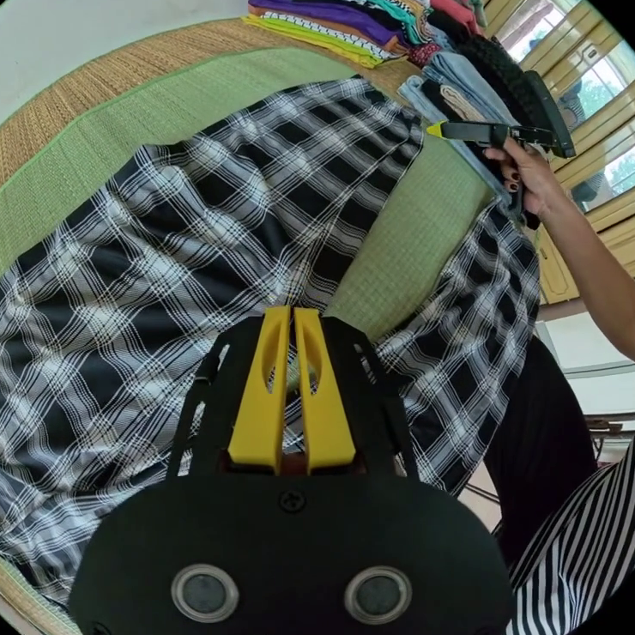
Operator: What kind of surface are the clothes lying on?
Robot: Woven mats
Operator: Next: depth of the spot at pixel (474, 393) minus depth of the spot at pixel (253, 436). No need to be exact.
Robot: 7 inches
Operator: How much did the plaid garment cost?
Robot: I can't tell the garment's price from the photo.
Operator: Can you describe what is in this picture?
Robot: A black gripper with yellow jaws is over a spread-out black and white plaid garment, with piles of folded clothes behind it and a person's hand holding another yellow-tipped tool on the right.
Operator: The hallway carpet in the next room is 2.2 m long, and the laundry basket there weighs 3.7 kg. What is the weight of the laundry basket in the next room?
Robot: The laundry basket weighs 3.7 kg.
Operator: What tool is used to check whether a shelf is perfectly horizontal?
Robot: A spirit level
